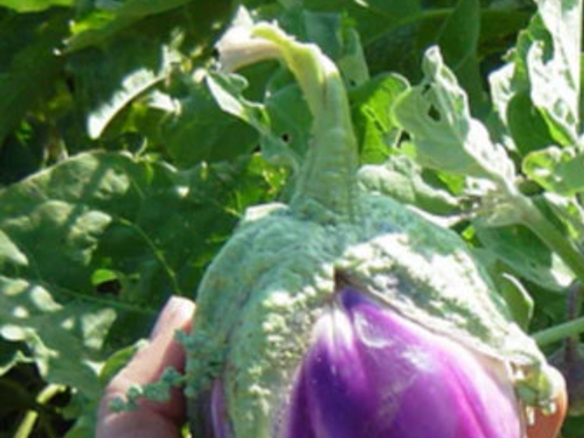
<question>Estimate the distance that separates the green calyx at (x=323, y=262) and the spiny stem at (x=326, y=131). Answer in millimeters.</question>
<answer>approximately 38 millimeters</answer>
